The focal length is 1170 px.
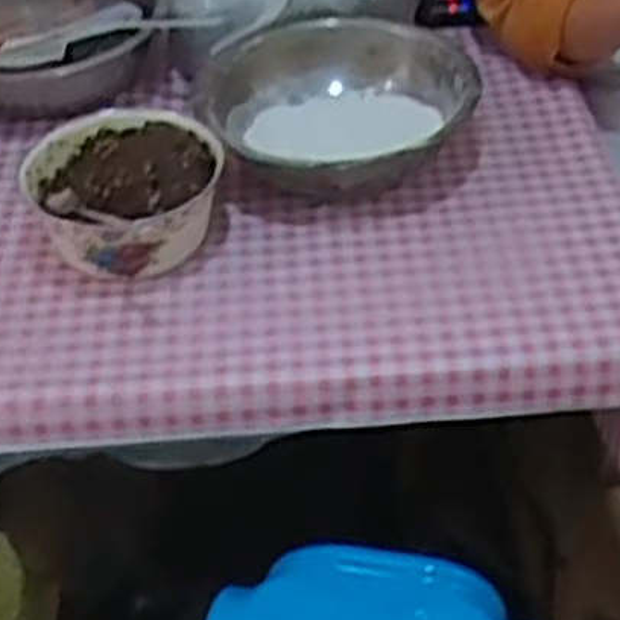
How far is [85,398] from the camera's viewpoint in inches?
36.96

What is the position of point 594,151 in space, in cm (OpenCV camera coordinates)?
(28.4, -15.9, 116.2)

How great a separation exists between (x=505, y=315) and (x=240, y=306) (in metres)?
0.224

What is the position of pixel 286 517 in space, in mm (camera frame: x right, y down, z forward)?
(-28, 248, 1418)

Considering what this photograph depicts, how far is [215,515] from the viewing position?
140.3 cm

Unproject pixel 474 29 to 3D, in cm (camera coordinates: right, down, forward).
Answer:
(18.8, -31.9, 132.1)

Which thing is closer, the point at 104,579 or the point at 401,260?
the point at 401,260

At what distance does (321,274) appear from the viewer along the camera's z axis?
3.382ft

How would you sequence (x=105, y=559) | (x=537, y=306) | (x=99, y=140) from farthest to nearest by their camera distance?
1. (x=105, y=559)
2. (x=99, y=140)
3. (x=537, y=306)

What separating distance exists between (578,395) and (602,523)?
0.605 m

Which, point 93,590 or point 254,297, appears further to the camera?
point 93,590

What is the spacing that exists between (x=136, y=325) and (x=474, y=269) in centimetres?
29.5

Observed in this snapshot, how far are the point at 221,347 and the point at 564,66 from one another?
529mm

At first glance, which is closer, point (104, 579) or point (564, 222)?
point (564, 222)

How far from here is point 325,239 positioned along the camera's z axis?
107.2 cm

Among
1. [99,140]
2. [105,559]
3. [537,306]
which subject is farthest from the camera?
[105,559]

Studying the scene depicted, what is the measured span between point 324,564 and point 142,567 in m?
0.423

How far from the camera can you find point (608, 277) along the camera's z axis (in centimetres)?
100.9

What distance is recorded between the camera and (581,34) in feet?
3.888

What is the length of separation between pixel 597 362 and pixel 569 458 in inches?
22.14

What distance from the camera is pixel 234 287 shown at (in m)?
1.022

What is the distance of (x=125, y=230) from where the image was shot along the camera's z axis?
0.949 metres

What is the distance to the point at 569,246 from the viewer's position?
41.09 inches
